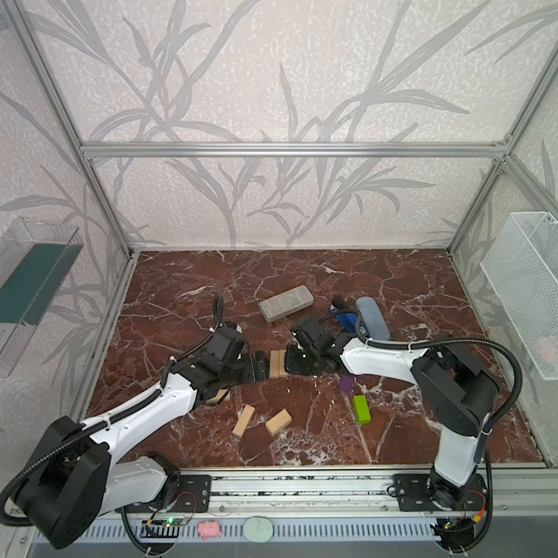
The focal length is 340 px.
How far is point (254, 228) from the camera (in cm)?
122.1
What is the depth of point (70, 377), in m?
0.947
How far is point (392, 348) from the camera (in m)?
0.599
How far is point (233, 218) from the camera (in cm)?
118.2
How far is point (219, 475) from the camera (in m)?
0.788
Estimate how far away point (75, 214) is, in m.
0.983
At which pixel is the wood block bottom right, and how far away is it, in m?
(283, 418), 0.838 m
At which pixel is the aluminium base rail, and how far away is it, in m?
(282, 494), 0.763 m
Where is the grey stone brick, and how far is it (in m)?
(274, 308), 1.039 m
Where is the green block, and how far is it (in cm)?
(361, 403), 86.9 cm
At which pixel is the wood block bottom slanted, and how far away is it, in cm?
(248, 411), 86.3 cm
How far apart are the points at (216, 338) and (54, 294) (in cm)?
35.2
